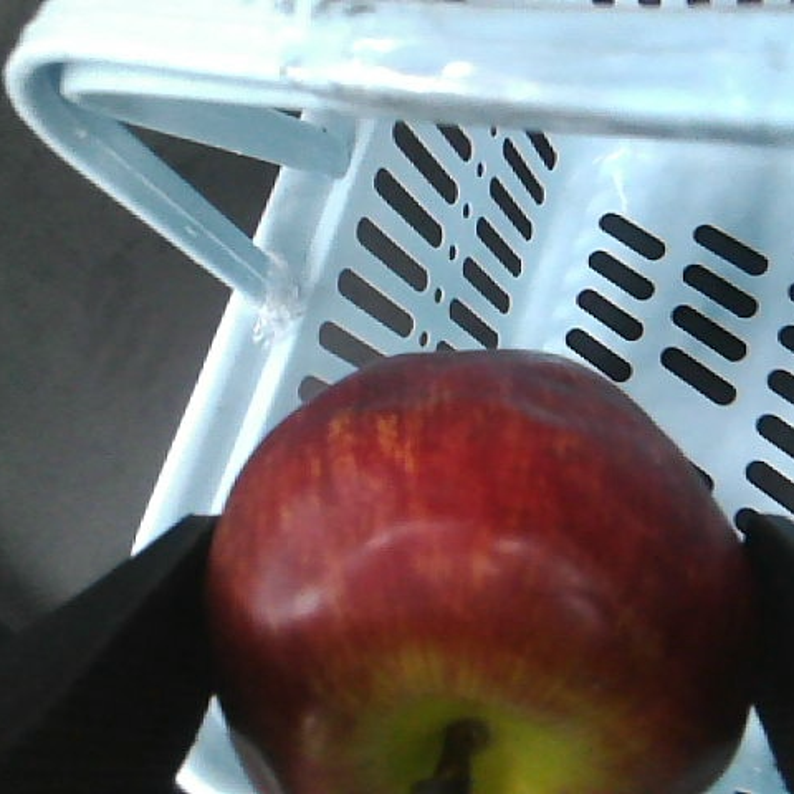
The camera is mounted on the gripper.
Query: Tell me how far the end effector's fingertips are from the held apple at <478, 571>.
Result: 0.8 inches
